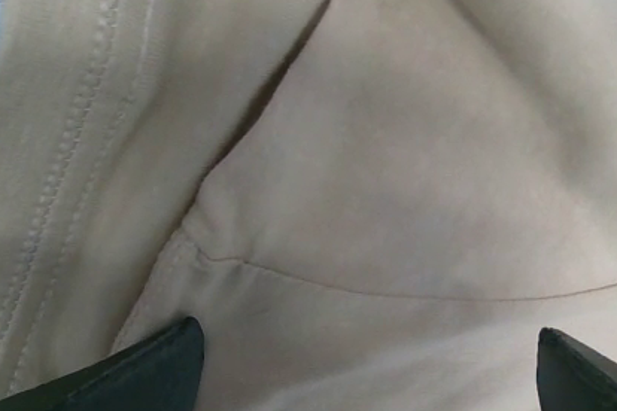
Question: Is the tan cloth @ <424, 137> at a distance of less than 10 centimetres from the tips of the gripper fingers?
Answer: Yep

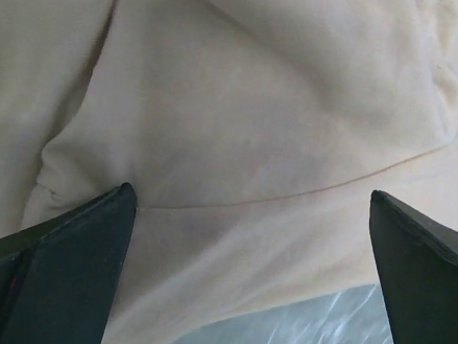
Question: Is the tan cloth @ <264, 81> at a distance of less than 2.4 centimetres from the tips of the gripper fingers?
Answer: Nope

